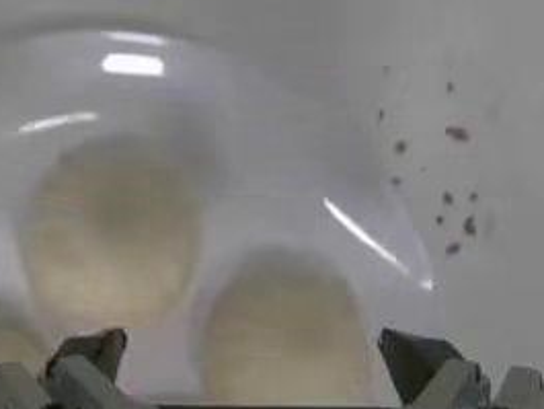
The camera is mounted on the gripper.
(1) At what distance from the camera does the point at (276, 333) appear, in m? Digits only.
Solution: 0.326
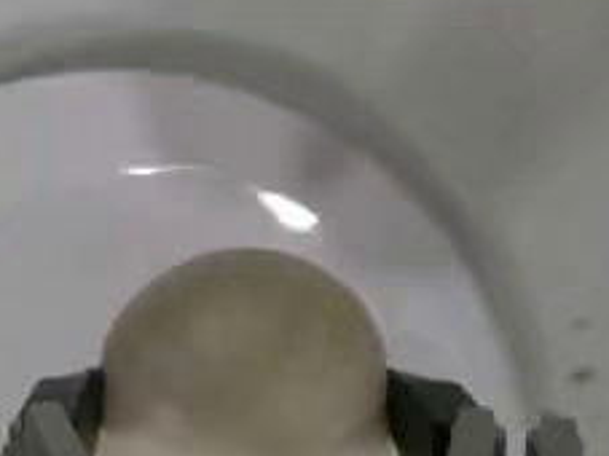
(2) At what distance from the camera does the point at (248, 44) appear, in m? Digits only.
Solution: 0.350
